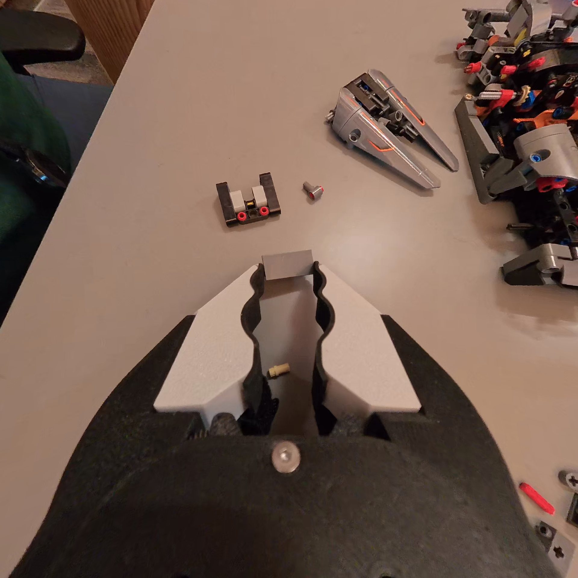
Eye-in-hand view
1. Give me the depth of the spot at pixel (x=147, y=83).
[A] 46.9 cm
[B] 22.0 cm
[B]
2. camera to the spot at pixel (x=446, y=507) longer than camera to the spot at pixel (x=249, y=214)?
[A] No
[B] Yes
[A]
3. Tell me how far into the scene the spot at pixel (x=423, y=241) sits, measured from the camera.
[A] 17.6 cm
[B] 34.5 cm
[A]
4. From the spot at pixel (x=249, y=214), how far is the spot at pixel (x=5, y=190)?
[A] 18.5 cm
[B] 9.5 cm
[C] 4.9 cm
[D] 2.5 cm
[A]
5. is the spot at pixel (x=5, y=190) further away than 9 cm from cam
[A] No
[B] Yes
[B]
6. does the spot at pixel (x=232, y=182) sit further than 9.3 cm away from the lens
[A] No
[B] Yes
[B]
